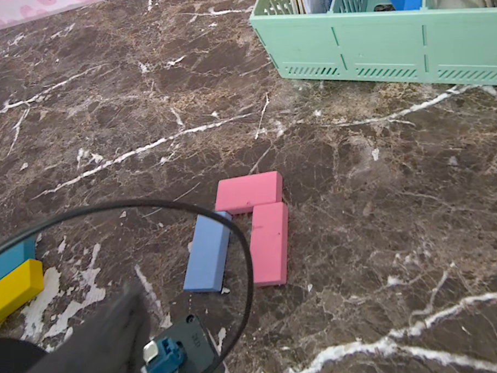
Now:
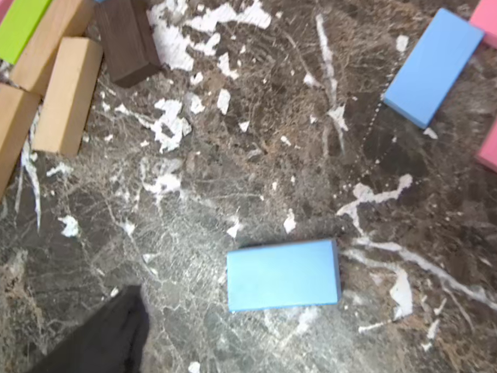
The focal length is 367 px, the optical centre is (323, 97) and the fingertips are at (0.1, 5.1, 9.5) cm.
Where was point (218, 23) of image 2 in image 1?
[69, 319]
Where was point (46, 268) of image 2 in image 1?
out of view
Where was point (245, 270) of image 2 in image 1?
out of view
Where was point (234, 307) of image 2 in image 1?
out of view
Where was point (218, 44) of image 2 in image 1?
[72, 334]
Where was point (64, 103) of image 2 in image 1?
out of view
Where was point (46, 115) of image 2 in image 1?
out of view
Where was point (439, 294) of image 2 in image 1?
out of view
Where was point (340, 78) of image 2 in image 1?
[161, 296]
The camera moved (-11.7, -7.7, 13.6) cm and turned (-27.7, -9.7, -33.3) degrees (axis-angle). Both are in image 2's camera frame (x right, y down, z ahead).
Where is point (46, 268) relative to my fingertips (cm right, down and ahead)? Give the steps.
Match in image 1: out of view, so can't triangulate
Depth by eye ~ 23.9 cm
Right of the camera ~ -18.1 cm
Down from the camera ~ 10.4 cm
Offset = (right, down, depth) - fingertips = (-18.1, 10.4, 23.9) - (0.1, 5.1, 9.5) = (-18.2, 5.3, 14.4) cm
Is that point where the fingertips would close? no
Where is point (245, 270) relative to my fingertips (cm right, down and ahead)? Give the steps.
Match in image 1: out of view, so can't triangulate
Depth by eye ~ 20.1 cm
Right of the camera ~ -4.3 cm
Down from the camera ~ 8.9 cm
Offset = (right, down, depth) - fingertips = (-4.3, 8.9, 20.1) - (0.1, 5.1, 9.5) = (-4.4, 3.8, 10.6) cm
Is that point where the fingertips would close? no
